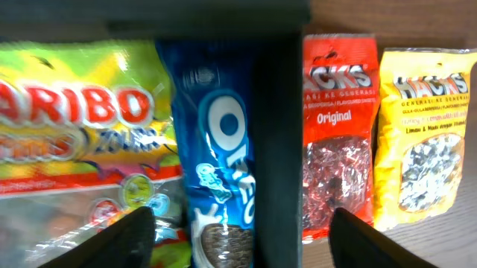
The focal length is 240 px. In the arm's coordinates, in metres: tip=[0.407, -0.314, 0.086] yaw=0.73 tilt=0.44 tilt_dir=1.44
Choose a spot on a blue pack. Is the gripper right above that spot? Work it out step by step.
Blue pack: at (209, 66)
Spot straight below the gripper: (211, 180)
Error right in the image ≈ -0.001 m
Error up in the image ≈ 0.062 m
Image right, in the arm's axes = (cos(yaw), sin(yaw)) = (cos(0.73), sin(0.73)) = (0.745, 0.667)
Image up, in the arm's axes = (-sin(yaw), cos(yaw)) = (-0.667, 0.745)
Move = error right × image right + error up × image up = -0.001 × (0.745, 0.667) + 0.062 × (-0.667, 0.745) = (-0.042, 0.046) m
Target = tip + move = (0.407, -0.314) + (-0.042, 0.046) = (0.365, -0.268) m
Distance to move = √((-0.042)² + 0.046²) = 0.062 m
Lined up (within 0.02 m)? 0.062 ≥ 0.02, so no
